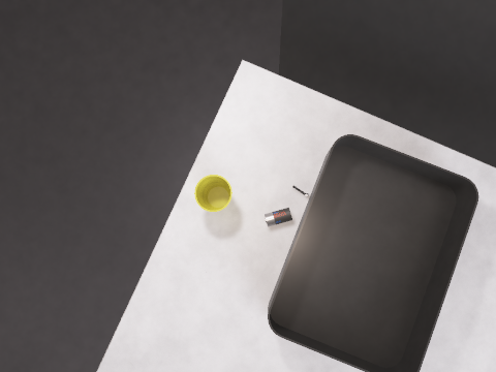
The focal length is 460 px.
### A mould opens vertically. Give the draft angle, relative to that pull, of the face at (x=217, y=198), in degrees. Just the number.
90

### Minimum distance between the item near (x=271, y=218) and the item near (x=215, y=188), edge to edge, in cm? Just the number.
7.1

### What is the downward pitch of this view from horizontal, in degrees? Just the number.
83

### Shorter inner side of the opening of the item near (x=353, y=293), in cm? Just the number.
27.0

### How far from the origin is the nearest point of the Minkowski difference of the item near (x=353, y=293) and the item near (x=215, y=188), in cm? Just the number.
13.4

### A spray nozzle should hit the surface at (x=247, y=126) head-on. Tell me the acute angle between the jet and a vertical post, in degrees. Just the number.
0

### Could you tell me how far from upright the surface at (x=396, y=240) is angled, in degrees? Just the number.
90

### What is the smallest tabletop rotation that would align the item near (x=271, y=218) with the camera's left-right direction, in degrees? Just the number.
15

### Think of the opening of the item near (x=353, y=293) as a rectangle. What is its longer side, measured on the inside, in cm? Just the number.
37.4

